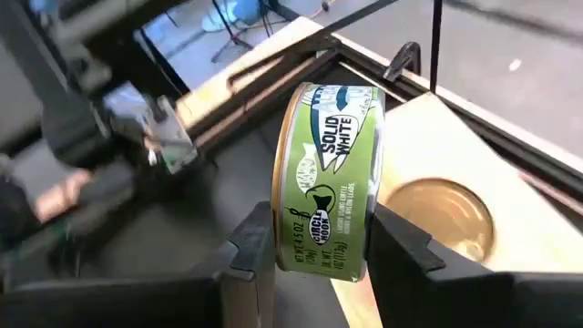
Width-wise, the green-labelled tin comes in at 33 millimetres.
Measured end to end, the green-labelled tin is approximately 66 millimetres.
